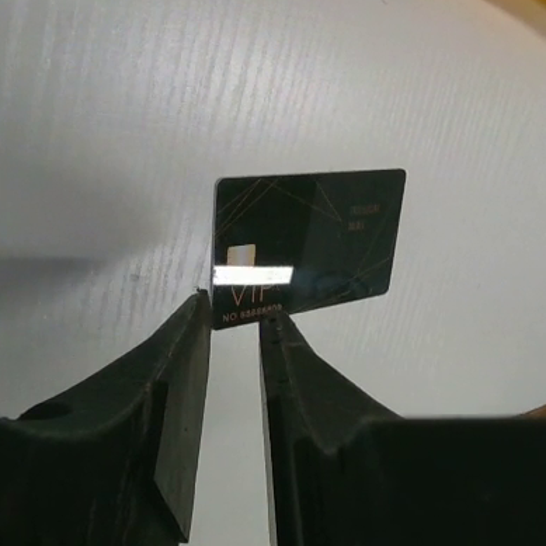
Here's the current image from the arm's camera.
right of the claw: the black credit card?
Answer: Yes
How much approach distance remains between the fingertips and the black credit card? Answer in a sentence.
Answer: The remaining forward travel before the fingers are even with the black credit card is 50 mm.
